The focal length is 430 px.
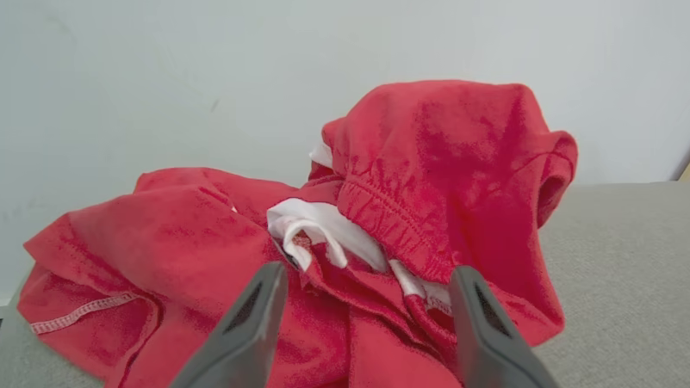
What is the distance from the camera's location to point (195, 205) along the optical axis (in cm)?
17.2

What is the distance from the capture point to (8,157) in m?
0.487

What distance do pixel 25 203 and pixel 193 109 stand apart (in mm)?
227

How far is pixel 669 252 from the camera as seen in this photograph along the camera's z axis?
1.183ft

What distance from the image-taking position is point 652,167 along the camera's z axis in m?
0.982

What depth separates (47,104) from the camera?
0.479 m

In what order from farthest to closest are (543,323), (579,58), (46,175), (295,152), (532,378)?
(579,58)
(295,152)
(46,175)
(543,323)
(532,378)

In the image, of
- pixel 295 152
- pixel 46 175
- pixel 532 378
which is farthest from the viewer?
pixel 295 152

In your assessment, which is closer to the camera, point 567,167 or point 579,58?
point 567,167

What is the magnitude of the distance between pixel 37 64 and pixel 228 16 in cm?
20.1

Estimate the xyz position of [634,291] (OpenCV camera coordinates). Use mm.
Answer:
(217, 72, 294)

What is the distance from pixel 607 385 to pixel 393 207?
175 millimetres

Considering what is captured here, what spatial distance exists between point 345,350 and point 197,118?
465 mm

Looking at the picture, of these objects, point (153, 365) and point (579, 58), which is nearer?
point (153, 365)

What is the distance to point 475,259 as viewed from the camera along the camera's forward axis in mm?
155

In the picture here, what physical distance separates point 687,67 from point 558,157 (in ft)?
3.171

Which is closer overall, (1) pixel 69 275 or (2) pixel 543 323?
(2) pixel 543 323

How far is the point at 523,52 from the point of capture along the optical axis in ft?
2.207

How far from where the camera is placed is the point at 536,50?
68.1 centimetres

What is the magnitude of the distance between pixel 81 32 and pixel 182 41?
9.6cm

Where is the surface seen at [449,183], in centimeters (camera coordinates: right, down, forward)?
(3.8, -0.4, 15.5)

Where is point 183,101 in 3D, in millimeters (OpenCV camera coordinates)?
(-192, -109, 528)

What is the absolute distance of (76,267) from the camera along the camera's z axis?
0.217m
